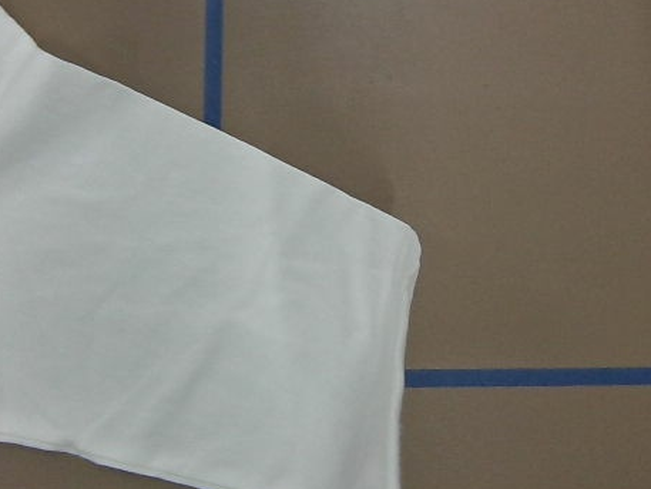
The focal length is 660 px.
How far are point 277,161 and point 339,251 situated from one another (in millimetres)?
61

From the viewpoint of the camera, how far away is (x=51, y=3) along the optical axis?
36.8cm

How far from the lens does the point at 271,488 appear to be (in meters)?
0.364

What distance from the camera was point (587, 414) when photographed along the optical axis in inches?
14.56

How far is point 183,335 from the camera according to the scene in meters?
0.366

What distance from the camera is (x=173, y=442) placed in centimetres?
36.6

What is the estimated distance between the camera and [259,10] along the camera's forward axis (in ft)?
1.211

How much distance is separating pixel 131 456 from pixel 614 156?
1.038 feet

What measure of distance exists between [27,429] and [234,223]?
158mm

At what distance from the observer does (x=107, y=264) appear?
14.46 inches

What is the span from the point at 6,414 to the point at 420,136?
10.80 inches

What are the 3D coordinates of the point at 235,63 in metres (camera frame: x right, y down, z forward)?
(-0.051, -0.103, 0.369)

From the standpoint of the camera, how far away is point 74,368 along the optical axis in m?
0.367

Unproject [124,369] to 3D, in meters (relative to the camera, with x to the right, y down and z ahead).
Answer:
(-0.110, 0.068, 0.367)

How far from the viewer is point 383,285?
36.1 centimetres

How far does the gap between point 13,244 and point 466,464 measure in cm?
27.7

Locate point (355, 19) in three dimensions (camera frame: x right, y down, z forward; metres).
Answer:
(0.017, -0.129, 0.369)

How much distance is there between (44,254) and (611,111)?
32.9cm
